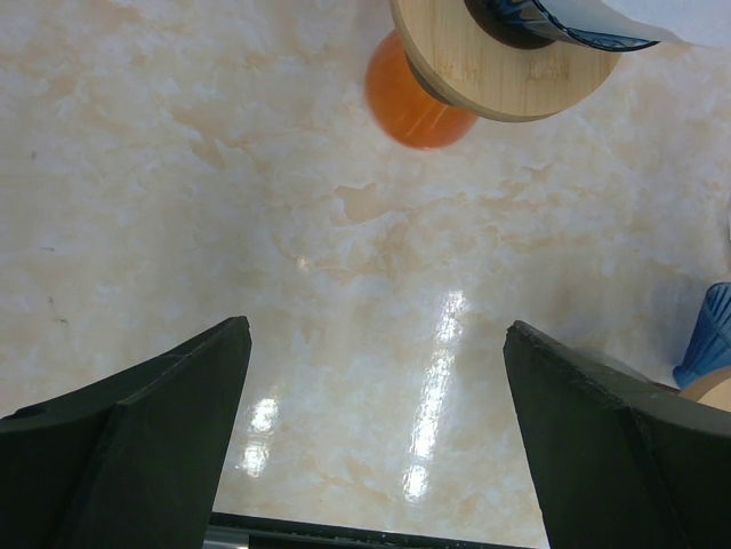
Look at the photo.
How far to go forward till I'm level with the round wooden disc @ x=504, y=82?
A: 4 centimeters
B: 7 centimeters
C: 11 centimeters
=> C: 11 centimeters
How far do I need to slide sideways to line up with the round wooden disc @ x=504, y=82?
A: left by 6 centimeters
B: right by 6 centimeters
=> B: right by 6 centimeters
